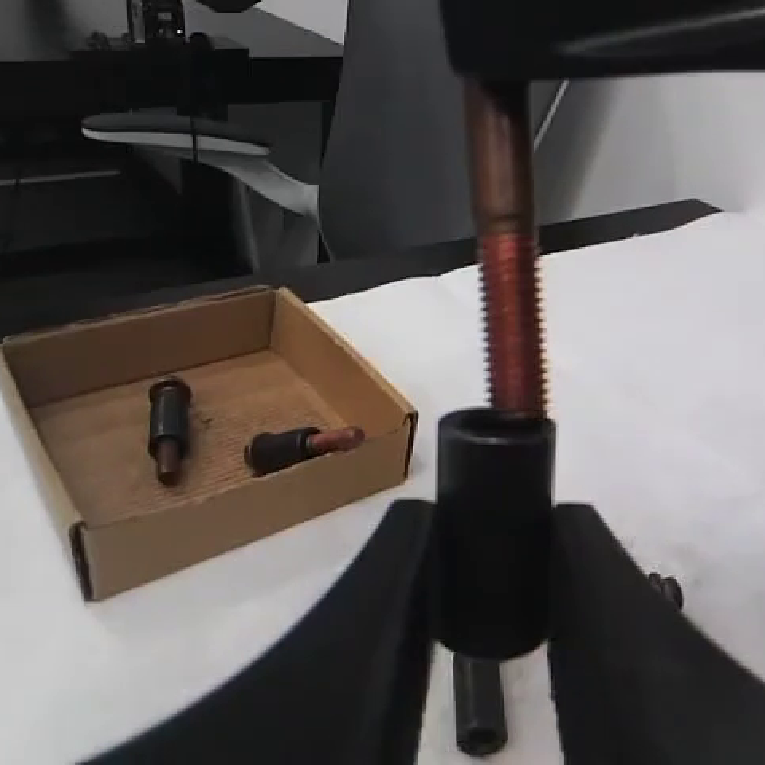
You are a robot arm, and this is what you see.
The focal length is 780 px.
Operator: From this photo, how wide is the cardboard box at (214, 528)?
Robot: 15.7 centimeters
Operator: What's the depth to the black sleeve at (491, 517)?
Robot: 11.3 centimeters
